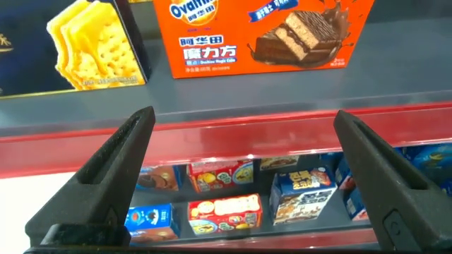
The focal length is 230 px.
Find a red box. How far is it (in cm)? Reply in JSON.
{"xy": [229, 214], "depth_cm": 43.6}
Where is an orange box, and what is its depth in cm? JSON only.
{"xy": [231, 37], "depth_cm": 19.8}
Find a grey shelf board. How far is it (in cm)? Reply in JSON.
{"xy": [394, 75], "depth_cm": 21.8}
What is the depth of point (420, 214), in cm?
7.1
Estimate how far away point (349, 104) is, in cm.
20.1
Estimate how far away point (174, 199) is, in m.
0.532
